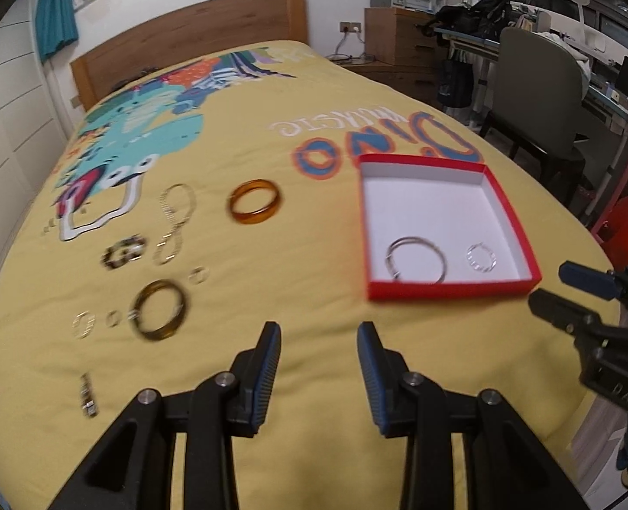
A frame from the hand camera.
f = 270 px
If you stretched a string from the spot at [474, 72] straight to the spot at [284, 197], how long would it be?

About 186 cm.

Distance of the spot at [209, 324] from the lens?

Roughly 25 cm from the viewpoint.

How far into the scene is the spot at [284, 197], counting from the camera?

Roughly 35 cm.

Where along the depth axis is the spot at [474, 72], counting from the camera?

Around 125 cm.

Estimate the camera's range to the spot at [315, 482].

I'd say 15 cm.

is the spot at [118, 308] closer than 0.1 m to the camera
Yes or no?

no

